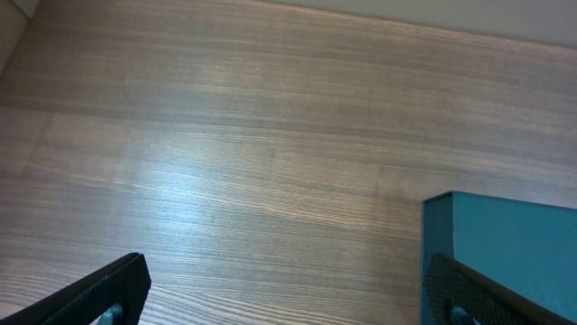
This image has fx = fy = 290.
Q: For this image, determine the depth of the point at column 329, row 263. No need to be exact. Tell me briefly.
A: 41cm, roughly.
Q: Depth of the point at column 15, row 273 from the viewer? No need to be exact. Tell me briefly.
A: That's 40cm.
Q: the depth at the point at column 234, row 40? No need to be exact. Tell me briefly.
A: Roughly 51cm from the viewpoint.
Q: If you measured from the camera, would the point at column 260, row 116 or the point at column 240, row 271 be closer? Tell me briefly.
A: The point at column 240, row 271.
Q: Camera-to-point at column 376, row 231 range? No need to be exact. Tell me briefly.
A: Roughly 42cm from the viewpoint.
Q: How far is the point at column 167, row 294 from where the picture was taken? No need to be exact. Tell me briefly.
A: 39cm from the camera.
